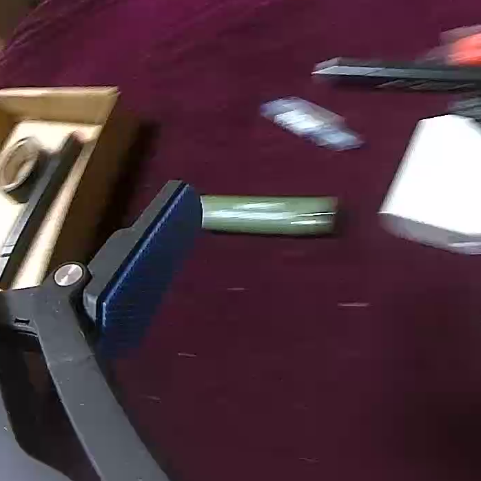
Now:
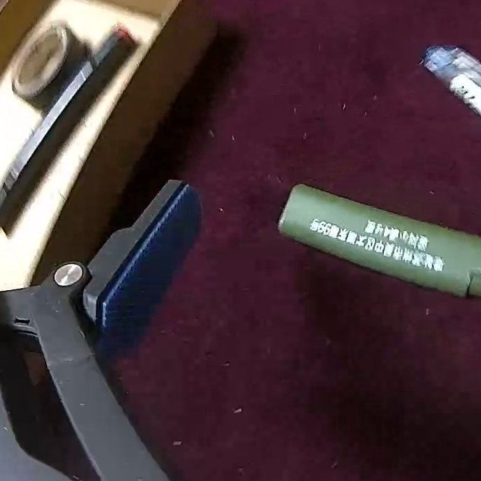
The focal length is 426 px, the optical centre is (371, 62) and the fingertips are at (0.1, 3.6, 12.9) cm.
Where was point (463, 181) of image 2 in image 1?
[299, 171]
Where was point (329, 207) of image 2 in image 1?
[225, 201]
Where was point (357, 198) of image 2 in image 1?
[243, 198]
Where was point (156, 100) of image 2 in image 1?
[105, 175]
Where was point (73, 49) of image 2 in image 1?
[41, 153]
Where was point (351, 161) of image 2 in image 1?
[235, 179]
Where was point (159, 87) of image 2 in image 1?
[107, 165]
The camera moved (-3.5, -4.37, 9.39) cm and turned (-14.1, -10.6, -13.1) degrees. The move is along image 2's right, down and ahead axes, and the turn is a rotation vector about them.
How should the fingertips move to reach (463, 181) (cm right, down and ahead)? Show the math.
In image 1: (299, 171)
Lens distortion: small
With the camera's turn undone = (299, 171) rotated by (14.1, 10.6, 13.1) degrees = (369, 54)
Parallax in y = 54 - 181 = -127 px
Pixels from centre = 54 - 62 = -8 px
Depth = (focal length · move down - pixels from centre · move ahead) / parallax = (426 · (-4.37) - (-8) · 9.39) / (-127) = (-1861.62 - (-75.12)) / (-127) = -1786.5 / (-127) = 14.1 cm
Right of the camera ≈ 3.2 cm
Down from the camera ≈ 4.1 cm
From the fingertips = (right, down, depth) - fingertips = (3.2, 4.1, 14.1) - (0.1, 3.6, 12.9) = (3.1, 0.5, 1.2) cm
Would the fingertips close on that exact spot? maybe
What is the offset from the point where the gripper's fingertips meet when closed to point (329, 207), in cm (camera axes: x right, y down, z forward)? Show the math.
In image 1: (225, 201)
Lens distortion: large, but it has little effect on this depth
With the camera's turn undone = (225, 201) rotated by (14.1, 10.6, 13.1) degrees = (299, 64)
Parallax in y = 64 - 207 = -143 px
Pixels from centre = 64 - 62 = 2 px
Depth = (focal length · move down - pixels from centre · move ahead) / parallax = (426 · (-4.37) - 2 · 9.39) / (-143) = (-1861.62 - 18.78) / (-143) = -1880.4 / (-143) = 13.1 cm
Right of the camera ≈ -1.3 cm
Down from the camera ≈ 4.7 cm
From the fingertips = (right, down, depth) - fingertips = (-1.3, 4.7, 13.1) - (0.1, 3.6, 12.9) = (-1.4, 1.1, 0.2) cm
Would the fingertips close on that exact spot? maybe
